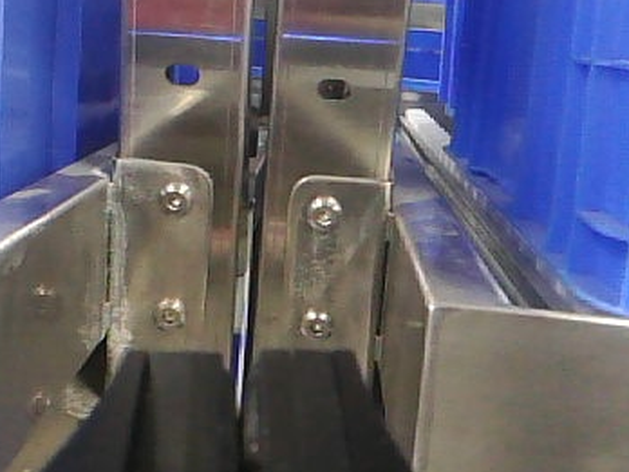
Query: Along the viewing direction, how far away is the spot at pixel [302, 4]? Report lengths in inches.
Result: 13.4
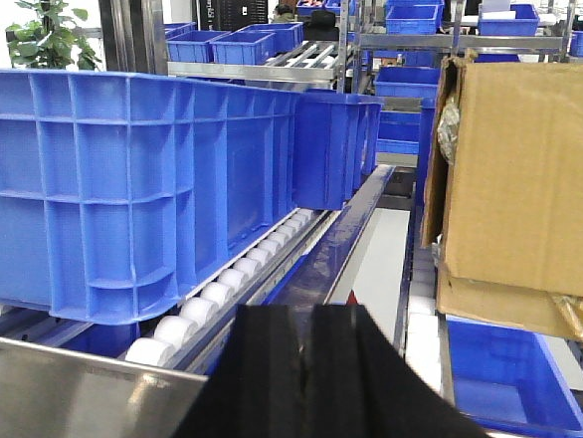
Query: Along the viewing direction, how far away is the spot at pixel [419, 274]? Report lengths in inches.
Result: 21.3
